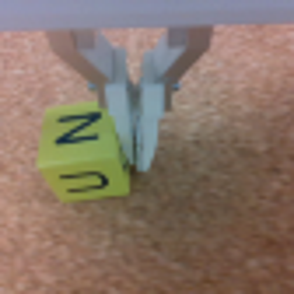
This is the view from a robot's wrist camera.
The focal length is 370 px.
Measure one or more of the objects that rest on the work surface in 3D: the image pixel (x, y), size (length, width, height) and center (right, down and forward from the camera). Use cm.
1. yellow cube: [82, 155], [5.2, 3.3, 4.1], [-2.7, -0.4, 17.8] cm

